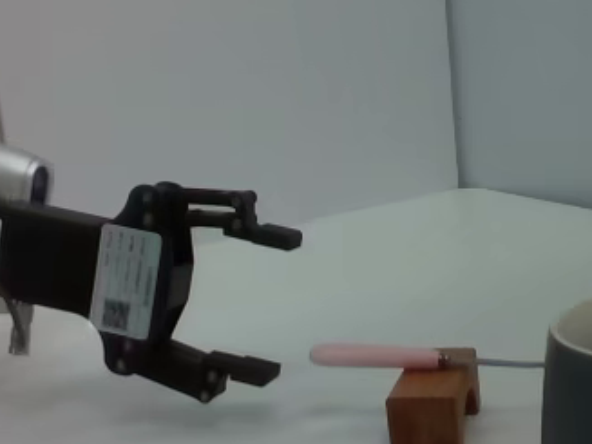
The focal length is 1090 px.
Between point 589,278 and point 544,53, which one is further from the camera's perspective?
point 544,53

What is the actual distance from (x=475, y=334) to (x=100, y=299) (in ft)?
0.714

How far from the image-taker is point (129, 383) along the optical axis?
0.613 meters

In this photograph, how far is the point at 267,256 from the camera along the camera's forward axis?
0.872 metres

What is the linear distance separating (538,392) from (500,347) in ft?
0.233

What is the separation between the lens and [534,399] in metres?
0.514

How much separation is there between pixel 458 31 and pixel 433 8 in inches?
1.27

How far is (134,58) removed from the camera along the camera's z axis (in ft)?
2.923

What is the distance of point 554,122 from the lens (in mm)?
922

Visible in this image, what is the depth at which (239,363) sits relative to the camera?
526mm

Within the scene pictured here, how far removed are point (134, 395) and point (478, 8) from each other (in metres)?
0.539

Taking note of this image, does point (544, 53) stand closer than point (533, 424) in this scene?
No

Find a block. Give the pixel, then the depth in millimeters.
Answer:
(431, 417), 456 millimeters

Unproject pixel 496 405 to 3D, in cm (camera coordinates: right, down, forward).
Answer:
(9.5, 8.7, 51.5)

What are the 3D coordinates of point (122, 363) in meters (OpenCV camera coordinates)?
(-0.079, 0.065, 0.521)

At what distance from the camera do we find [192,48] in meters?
0.911

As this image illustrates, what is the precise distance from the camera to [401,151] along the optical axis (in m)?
1.015
